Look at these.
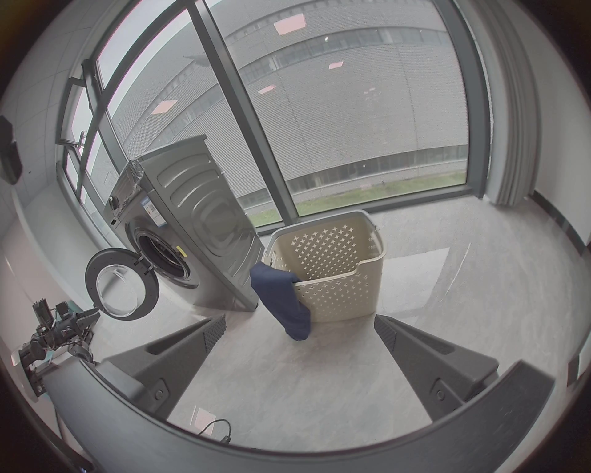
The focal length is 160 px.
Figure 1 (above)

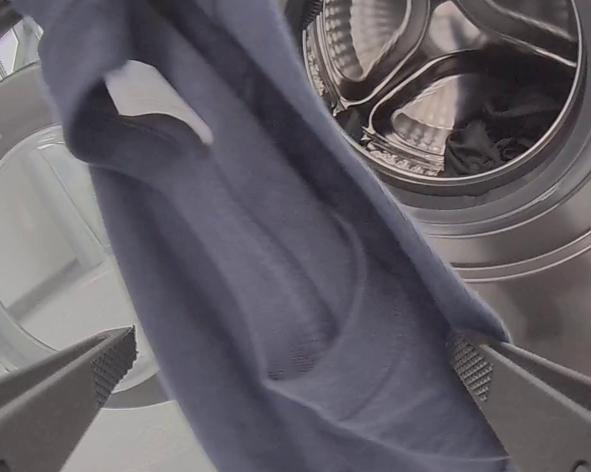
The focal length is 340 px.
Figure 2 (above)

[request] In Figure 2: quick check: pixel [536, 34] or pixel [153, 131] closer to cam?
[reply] pixel [153, 131]
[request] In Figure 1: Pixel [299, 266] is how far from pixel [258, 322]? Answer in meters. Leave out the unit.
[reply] 0.352
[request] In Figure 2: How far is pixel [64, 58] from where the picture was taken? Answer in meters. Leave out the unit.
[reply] 0.079
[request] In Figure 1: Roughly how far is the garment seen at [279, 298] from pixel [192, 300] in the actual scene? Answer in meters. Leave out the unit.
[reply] 0.807
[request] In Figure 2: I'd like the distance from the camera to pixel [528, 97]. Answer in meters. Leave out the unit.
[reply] 0.327
